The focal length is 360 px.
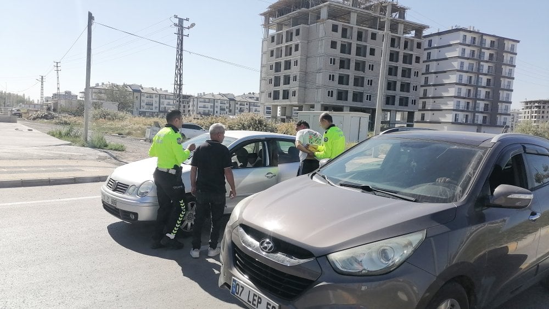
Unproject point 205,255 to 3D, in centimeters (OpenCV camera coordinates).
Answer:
(-91, 132, 475)

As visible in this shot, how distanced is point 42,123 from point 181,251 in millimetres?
48731

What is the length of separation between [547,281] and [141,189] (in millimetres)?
5072

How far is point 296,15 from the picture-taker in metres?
70.1

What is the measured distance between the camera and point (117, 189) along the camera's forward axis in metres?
5.20

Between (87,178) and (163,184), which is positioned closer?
(163,184)

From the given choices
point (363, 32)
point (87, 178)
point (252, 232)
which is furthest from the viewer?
point (363, 32)

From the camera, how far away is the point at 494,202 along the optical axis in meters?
2.67

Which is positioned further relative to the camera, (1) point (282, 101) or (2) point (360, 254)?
(1) point (282, 101)

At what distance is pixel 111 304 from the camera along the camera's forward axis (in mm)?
3379

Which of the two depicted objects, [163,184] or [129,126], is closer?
[163,184]

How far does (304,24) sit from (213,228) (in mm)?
67968

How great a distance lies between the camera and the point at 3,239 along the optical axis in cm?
483

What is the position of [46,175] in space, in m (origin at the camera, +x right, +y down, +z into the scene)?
(-5.61, 0.52, 8.94)

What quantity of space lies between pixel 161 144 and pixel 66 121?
4746 cm

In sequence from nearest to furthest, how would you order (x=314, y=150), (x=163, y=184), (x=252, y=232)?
(x=252, y=232) → (x=163, y=184) → (x=314, y=150)

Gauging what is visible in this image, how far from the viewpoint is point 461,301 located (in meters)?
2.49

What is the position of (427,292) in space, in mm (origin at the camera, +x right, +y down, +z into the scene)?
(935, 841, 2209)

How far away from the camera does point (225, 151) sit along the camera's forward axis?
4.38m

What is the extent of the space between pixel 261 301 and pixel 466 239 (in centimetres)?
146

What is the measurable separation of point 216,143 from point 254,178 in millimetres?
1538

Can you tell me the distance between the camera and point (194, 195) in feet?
14.8

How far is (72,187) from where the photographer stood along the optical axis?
8508 mm
